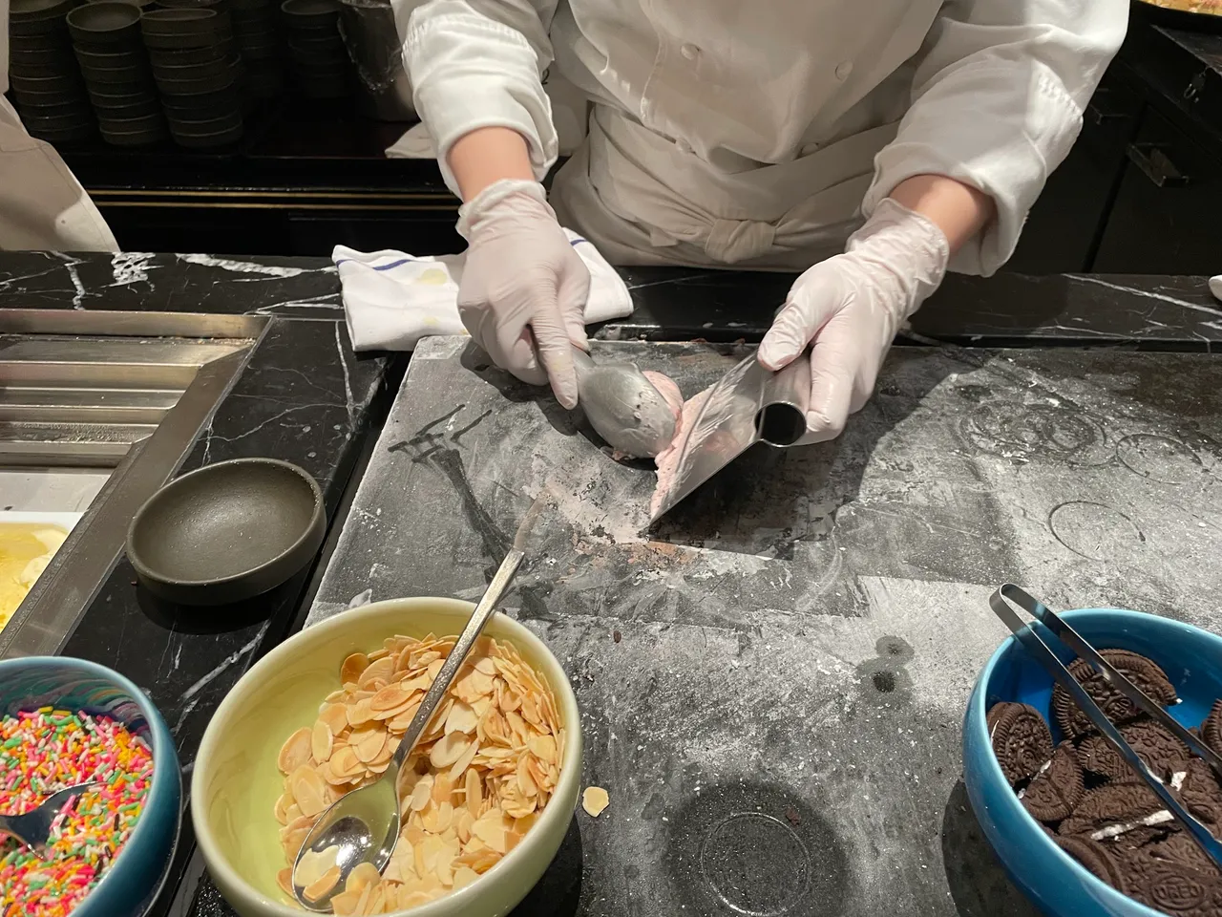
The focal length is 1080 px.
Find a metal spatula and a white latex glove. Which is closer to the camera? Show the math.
Metal spatula: at (740, 423), depth ≈ 64.5 cm
White latex glove: at (856, 310), depth ≈ 71.4 cm
Comparison: 64.5 < 71.4
Closer: metal spatula
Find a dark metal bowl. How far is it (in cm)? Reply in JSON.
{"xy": [227, 532], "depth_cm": 62.1}
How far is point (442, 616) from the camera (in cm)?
51.5
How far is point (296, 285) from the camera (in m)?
0.855
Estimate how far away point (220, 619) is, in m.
0.593
